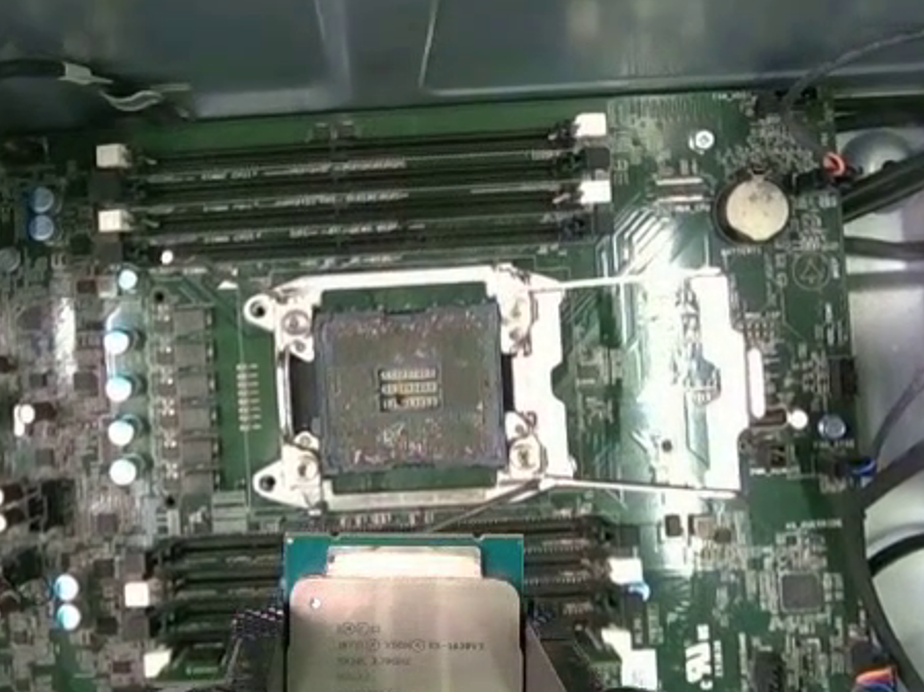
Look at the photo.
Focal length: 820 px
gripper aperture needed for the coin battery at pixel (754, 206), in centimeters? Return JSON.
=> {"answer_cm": 2.4}
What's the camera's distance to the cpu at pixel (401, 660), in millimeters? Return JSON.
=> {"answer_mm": 150}
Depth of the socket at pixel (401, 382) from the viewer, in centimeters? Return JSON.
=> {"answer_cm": 26.0}
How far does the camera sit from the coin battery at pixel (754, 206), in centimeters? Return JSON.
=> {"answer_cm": 25.6}
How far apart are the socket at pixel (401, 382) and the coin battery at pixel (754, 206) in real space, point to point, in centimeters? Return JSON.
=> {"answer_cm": 12.5}
